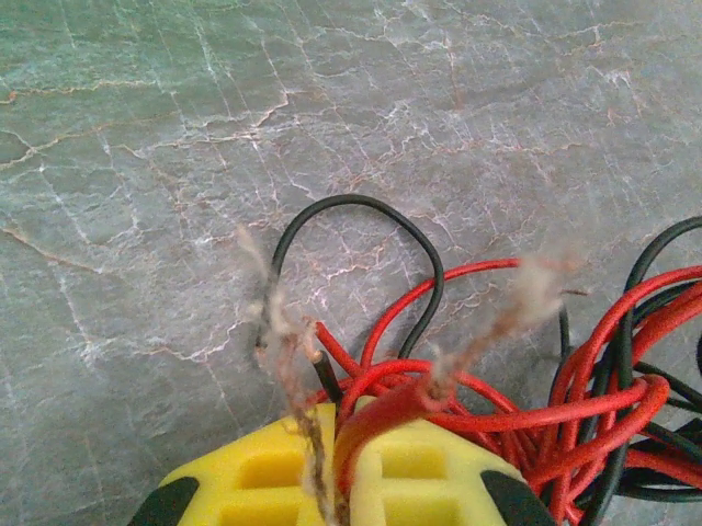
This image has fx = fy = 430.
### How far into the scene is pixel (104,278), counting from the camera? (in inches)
4 inches.

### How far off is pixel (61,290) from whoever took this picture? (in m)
0.11 meters.

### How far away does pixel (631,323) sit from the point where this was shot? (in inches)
4 inches.

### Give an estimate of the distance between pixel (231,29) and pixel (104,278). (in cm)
9 centimeters.

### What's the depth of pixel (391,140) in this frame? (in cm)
16 centimeters.

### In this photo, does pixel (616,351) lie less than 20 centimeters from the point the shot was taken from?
Yep.

